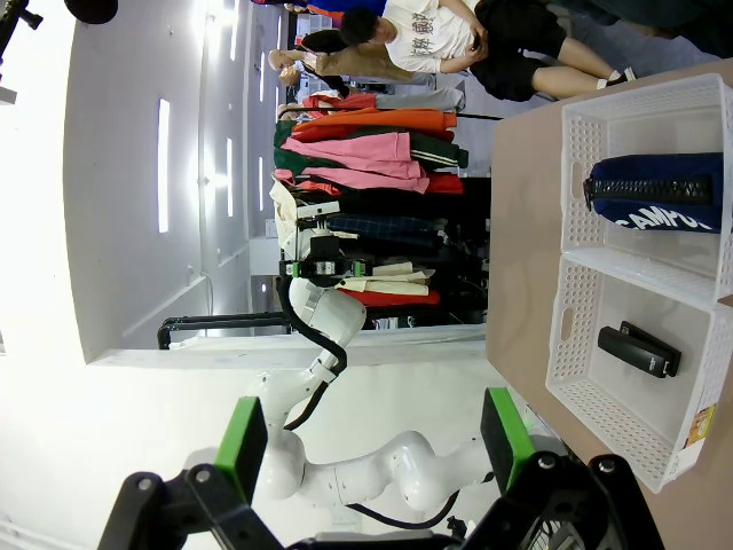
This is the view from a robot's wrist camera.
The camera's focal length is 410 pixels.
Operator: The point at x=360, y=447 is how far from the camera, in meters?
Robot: About 2.008 m
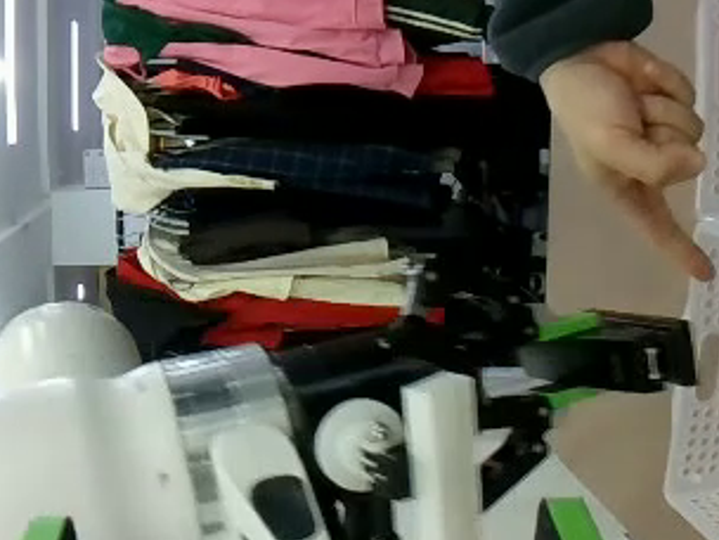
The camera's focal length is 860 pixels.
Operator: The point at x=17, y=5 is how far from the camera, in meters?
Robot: About 4.593 m
